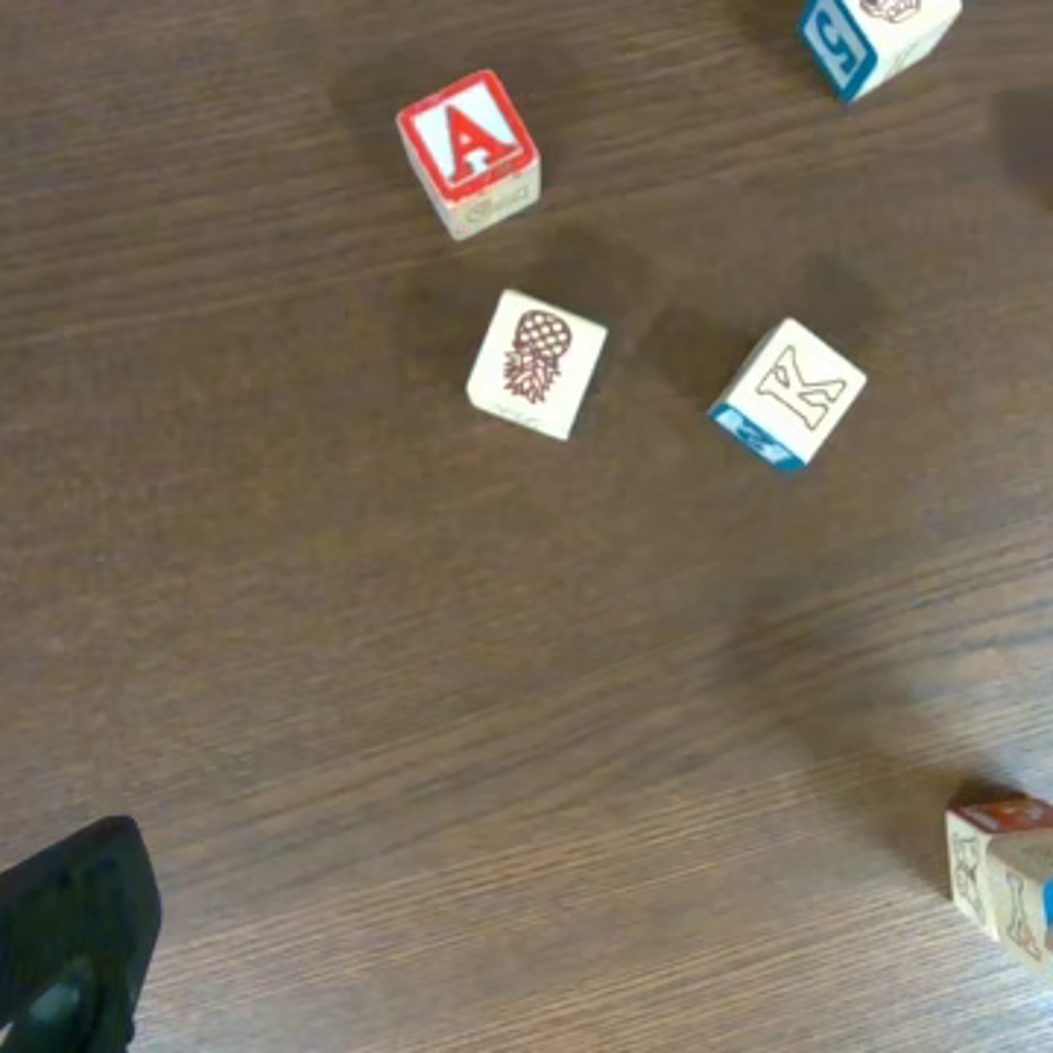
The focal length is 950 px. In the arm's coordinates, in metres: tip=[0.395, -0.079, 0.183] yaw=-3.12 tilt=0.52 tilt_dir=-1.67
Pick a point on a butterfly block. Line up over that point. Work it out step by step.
Butterfly block: pixel (466, 141)
Where the gripper would land: (582, 676)
Error right in the picture ≈ -0.034 m
Error up in the picture ≈ 0.151 m
Picture right, in the arm's axes = (cos(yaw), sin(yaw)) = (cos(-3.12), sin(-3.12)) = (-1.000, -0.022)
Picture up, in the arm's axes = (-sin(yaw), cos(yaw)) = (0.022, -1.000)
Move = error right × picture right + error up × picture up = -0.034 × (-1.000, -0.022) + 0.151 × (0.022, -1.000) = (0.037, -0.150) m
Target = tip + move = (0.395, -0.079) + (0.037, -0.150) = (0.432, -0.229) m
Distance to move = √(0.037² + (-0.150)²) = 0.154 m
Already lined up (within 0.02 m)? 0.154 ≥ 0.02, so no
